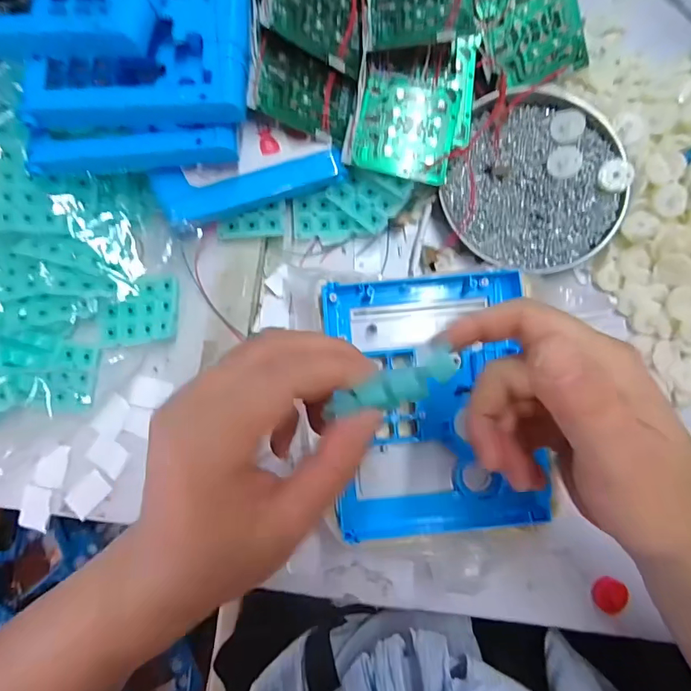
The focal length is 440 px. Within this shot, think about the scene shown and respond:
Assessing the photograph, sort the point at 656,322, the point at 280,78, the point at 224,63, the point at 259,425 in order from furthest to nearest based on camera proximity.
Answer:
the point at 656,322, the point at 280,78, the point at 224,63, the point at 259,425

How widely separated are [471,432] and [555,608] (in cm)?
20.7

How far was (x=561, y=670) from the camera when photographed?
322mm

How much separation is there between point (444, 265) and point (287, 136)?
14.3 centimetres

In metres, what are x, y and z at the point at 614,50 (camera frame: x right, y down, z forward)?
(0.211, -0.232, 0.345)

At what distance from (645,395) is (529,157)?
0.234 m

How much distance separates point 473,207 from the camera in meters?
0.335

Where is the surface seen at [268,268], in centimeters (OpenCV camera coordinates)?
(-6.0, -6.0, 33.7)

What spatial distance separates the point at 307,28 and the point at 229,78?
78 mm

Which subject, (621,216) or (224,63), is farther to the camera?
(621,216)

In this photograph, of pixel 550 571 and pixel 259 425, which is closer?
pixel 259 425

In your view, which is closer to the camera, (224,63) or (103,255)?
(224,63)

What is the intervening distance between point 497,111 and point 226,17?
19.6 centimetres

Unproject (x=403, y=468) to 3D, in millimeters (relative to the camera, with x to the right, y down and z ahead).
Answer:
(38, 82, 292)

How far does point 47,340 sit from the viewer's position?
30.9 cm

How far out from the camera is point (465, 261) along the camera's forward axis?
0.321 m

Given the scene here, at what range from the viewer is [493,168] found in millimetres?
335

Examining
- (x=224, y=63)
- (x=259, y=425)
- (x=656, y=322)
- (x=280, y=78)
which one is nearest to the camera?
(x=259, y=425)

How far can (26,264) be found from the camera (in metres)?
0.311

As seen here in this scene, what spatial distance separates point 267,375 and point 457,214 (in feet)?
0.751

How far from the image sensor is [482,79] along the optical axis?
1.066 ft

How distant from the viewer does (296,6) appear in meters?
0.287

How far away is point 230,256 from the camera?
32.7 cm
